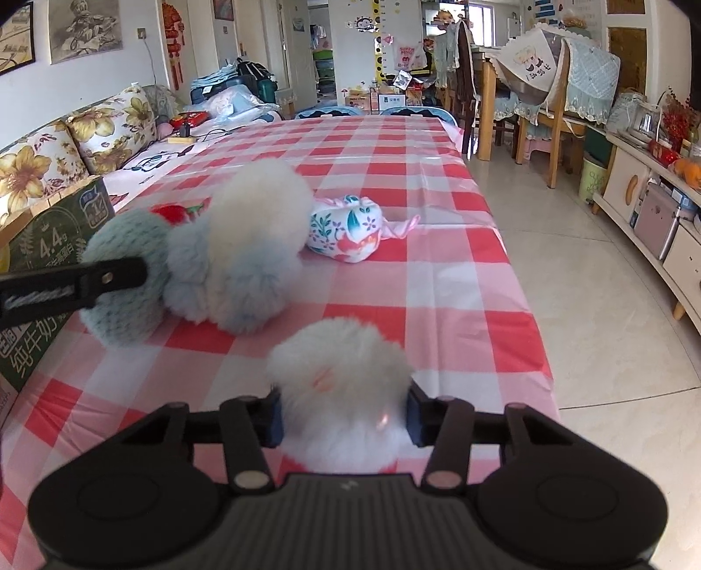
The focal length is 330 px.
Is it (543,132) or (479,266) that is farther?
(543,132)

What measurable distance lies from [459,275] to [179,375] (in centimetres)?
19.6

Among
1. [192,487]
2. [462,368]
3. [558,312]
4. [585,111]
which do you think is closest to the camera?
[192,487]

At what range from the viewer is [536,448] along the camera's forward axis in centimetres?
6.0

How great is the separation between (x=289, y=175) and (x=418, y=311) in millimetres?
119

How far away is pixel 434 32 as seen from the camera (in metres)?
2.932

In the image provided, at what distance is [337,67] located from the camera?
10.038 ft

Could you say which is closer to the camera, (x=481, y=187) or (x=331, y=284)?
(x=331, y=284)

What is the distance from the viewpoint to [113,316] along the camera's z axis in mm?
151

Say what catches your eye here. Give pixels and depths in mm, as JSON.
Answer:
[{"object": "white-blue pompom", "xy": [246, 254], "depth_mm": 173}, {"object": "floral pouch", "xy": [346, 235], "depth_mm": 222}, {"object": "teal plush", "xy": [130, 318], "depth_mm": 158}, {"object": "checked worktop", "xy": [438, 281], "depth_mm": 219}, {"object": "white fluffy ball", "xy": [340, 395], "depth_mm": 97}]

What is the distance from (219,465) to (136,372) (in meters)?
0.099

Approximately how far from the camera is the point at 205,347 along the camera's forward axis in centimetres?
18.8

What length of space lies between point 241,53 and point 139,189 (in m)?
2.610

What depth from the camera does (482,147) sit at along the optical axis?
1.634 m

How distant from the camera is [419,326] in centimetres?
19.0

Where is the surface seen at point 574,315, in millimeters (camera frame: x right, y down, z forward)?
(610, 18, 734)

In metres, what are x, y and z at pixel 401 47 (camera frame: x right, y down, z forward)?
(0.579, -2.874, 2.732)

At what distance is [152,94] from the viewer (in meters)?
1.218
